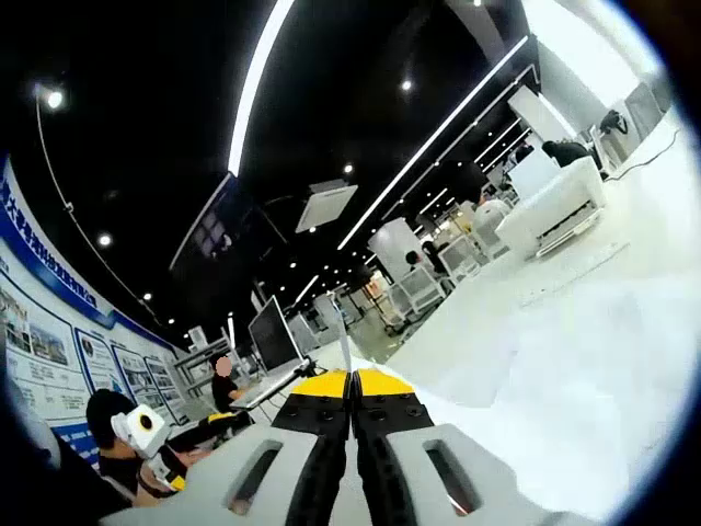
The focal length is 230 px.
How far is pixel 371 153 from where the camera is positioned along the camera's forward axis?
3392 mm

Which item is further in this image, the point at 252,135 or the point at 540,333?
the point at 252,135

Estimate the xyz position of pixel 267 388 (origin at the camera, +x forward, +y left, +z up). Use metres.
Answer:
(0.579, 0.245, -0.360)

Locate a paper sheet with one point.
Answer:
(343,334)

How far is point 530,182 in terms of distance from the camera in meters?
0.663

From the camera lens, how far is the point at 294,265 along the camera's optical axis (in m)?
5.363

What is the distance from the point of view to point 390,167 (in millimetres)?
4003

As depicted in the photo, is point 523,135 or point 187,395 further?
point 523,135

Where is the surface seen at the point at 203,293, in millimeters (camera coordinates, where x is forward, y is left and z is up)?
(841, 635, -117)

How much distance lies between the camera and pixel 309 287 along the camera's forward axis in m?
5.344

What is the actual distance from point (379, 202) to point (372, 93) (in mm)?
2575

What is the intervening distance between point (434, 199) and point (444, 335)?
17.015ft

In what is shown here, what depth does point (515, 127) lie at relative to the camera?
12.117 ft

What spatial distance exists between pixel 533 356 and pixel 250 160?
9.199ft

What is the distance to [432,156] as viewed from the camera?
447.3 cm

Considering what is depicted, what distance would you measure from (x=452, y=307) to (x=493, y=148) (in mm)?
5550

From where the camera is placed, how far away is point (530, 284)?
428 mm

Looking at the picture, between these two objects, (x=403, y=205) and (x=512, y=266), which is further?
(x=403, y=205)
